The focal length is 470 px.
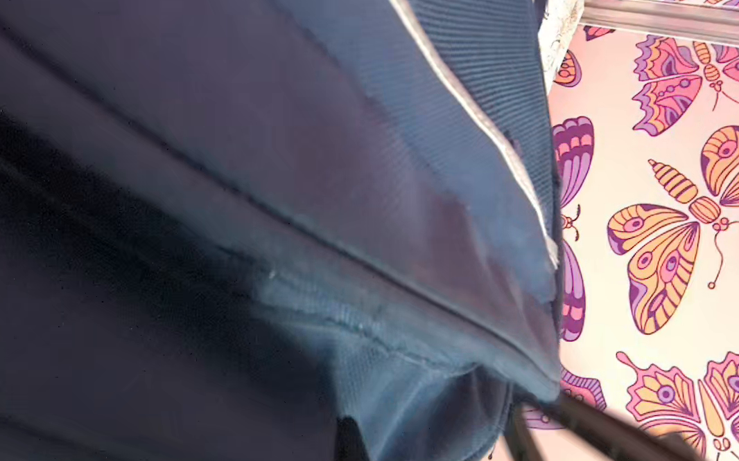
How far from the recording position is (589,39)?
80.8cm

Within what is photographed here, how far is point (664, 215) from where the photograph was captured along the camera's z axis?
0.718m

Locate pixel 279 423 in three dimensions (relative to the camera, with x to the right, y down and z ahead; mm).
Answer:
(-17, 33, 89)

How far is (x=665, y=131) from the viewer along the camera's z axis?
73.9 cm

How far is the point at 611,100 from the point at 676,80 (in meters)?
0.088

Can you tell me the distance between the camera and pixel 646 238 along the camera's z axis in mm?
721

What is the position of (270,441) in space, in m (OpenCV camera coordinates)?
(-0.018, 0.035, 0.085)

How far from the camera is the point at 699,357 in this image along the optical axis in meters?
0.669

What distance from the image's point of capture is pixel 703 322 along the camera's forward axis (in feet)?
2.216

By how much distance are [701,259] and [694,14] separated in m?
0.342

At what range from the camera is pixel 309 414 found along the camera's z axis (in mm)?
96

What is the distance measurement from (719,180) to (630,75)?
193mm

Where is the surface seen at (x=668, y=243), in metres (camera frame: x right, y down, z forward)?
(0.412, 0.013, 0.709)

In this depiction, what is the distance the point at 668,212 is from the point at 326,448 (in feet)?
2.497

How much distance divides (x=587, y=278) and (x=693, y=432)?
8.03 inches

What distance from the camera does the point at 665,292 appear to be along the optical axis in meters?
0.698

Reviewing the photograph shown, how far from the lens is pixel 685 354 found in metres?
0.676
